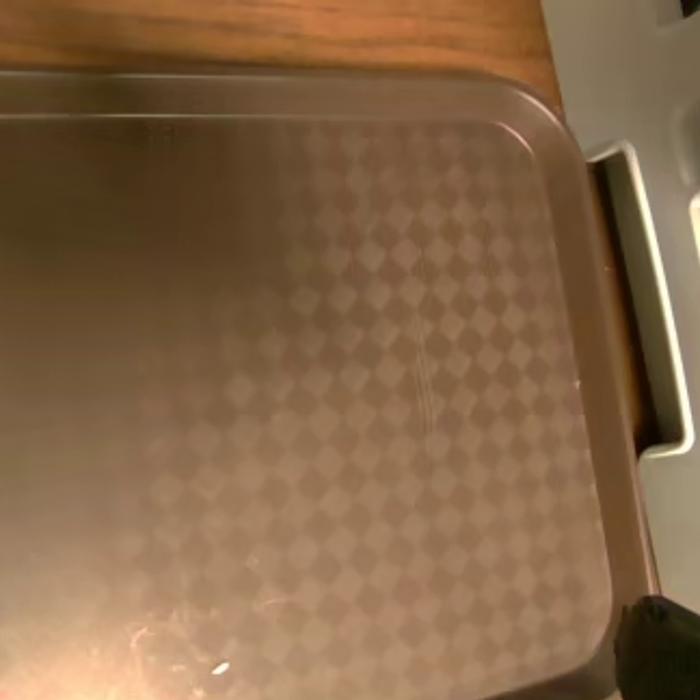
In the gripper's forward direction, the gap from the tips to the brown tray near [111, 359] measures eighteen centimetres.
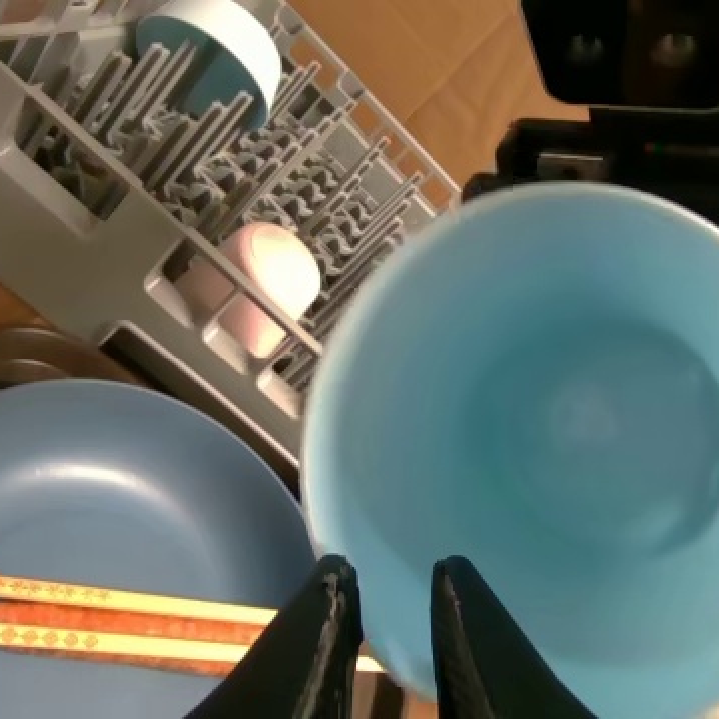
In the gripper's forward direction, the gap from the tips to the pale blue cup measures three centimetres.
